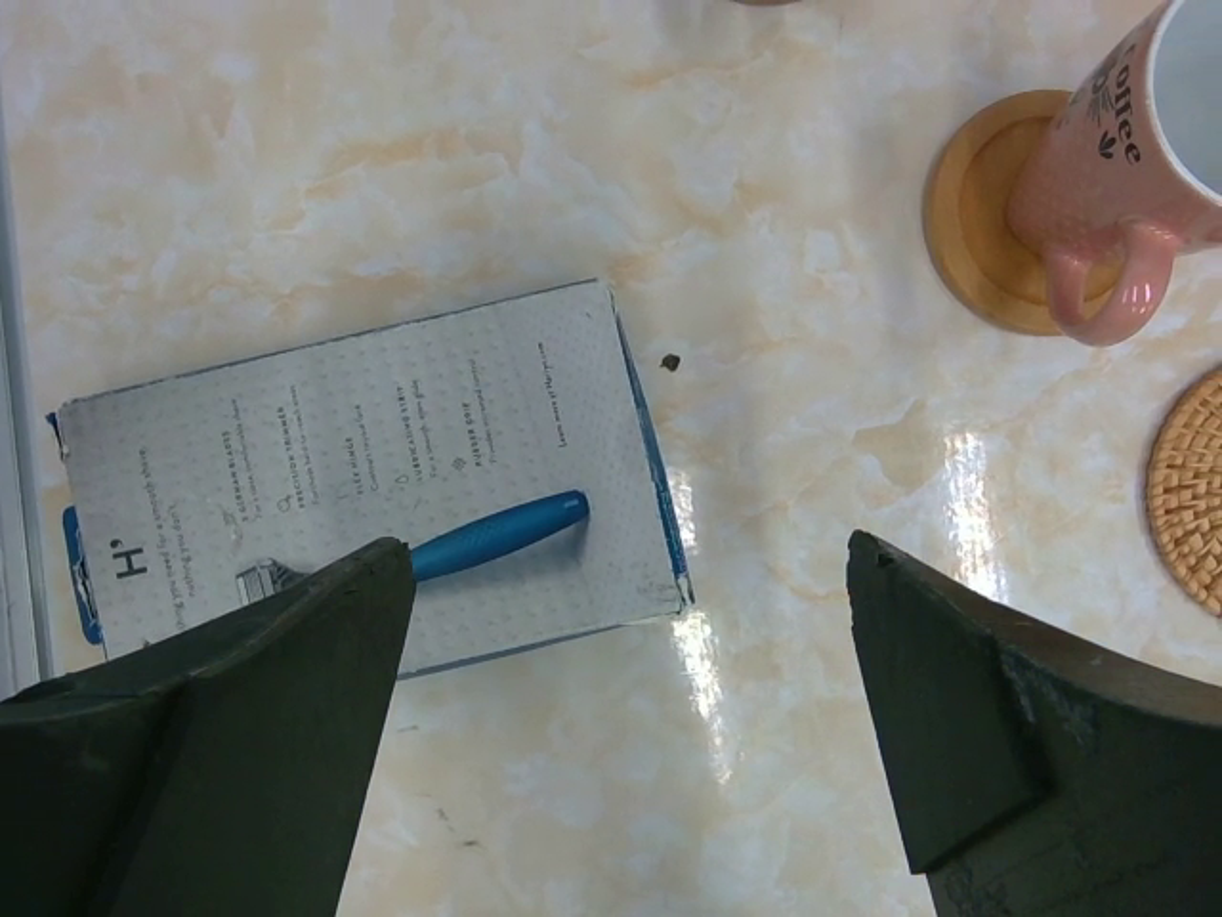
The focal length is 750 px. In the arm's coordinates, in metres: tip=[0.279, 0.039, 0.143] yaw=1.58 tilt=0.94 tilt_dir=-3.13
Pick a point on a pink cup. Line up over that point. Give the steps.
Pink cup: pixel (1121, 180)
Going straight down, the gripper lands at: (630, 539)
Error right in the image ≈ 0.134 m
Error up in the image ≈ 0.098 m
Image right, in the arm's axes = (cos(yaw), sin(yaw)) = (cos(1.58), sin(1.58)) = (-0.009, 1.000)
Image up, in the arm's axes = (-sin(yaw), cos(yaw)) = (-1.000, -0.009)
Move = error right × image right + error up × image up = 0.134 × (-0.009, 1.000) + 0.098 × (-1.000, -0.009) = (-0.099, 0.133) m
Target = tip + move = (0.279, 0.039) + (-0.099, 0.133) = (0.180, 0.172) m
Length of the move = √((-0.099)² + 0.133²) = 0.166 m
Already lined up (within 0.02 m)? 0.166 ≥ 0.02, so no
